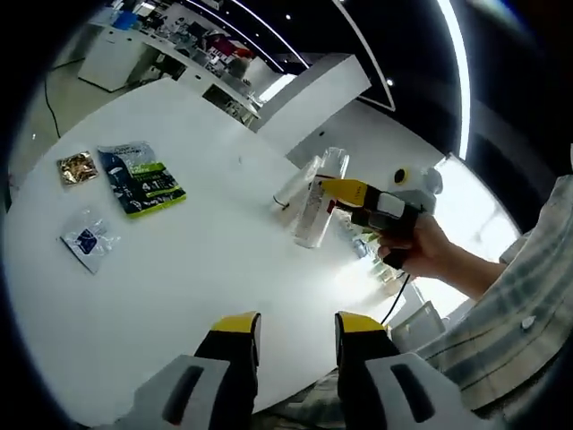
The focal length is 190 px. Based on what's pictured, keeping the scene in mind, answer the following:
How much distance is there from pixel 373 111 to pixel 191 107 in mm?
3509

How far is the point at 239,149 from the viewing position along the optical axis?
0.619 metres

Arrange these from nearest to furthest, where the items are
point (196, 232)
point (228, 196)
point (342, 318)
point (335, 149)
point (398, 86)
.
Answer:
point (342, 318) → point (335, 149) → point (196, 232) → point (228, 196) → point (398, 86)

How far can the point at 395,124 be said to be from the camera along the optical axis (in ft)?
8.583

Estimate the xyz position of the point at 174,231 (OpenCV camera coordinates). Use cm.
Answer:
(-15.7, 0.6, 21.1)

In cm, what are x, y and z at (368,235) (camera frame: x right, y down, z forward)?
(48.1, 5.6, 117.0)

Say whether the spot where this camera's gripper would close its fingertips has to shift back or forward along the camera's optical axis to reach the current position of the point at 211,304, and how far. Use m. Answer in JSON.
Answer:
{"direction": "forward", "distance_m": 0.068}

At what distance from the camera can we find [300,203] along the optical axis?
495 mm

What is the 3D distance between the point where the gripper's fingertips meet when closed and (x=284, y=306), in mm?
185

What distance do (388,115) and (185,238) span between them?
12.231ft

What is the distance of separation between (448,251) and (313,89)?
2873 millimetres

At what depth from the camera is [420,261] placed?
232 mm

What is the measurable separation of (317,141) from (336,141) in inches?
15.90

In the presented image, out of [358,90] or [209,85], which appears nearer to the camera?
[209,85]

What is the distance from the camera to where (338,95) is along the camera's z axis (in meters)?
2.393

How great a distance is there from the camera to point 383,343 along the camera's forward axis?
67 millimetres

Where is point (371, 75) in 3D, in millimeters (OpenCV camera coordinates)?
(1297, -2560, 2246)

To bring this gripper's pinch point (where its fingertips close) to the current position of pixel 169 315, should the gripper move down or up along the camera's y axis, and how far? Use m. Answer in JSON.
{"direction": "down", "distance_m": 0.038}

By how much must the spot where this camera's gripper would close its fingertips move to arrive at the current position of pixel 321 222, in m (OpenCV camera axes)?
(0.033, -0.055, 0.084)

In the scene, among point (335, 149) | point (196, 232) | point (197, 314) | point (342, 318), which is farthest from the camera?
point (196, 232)

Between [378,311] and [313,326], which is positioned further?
[378,311]

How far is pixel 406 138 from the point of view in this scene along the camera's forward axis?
2.470m

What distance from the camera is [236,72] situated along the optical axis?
238.0 centimetres

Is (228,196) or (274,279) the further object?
(228,196)

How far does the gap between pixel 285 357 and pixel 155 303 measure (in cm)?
17.9

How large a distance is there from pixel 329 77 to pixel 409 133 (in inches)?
61.98

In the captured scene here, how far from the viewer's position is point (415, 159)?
233.6 centimetres
